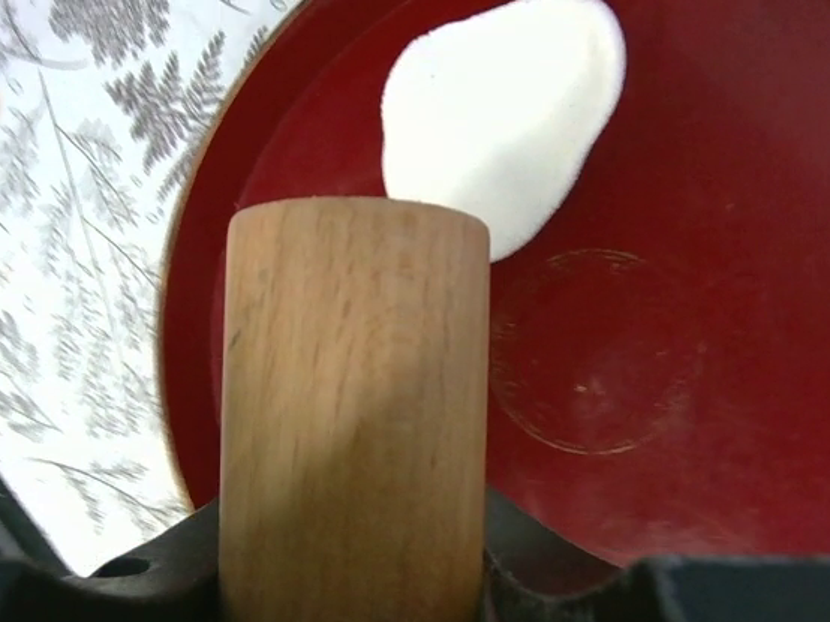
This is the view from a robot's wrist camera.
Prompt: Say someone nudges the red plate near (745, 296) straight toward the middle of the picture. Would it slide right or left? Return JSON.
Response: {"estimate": "left"}

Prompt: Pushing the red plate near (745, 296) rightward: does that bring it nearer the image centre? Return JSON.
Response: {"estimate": "no"}

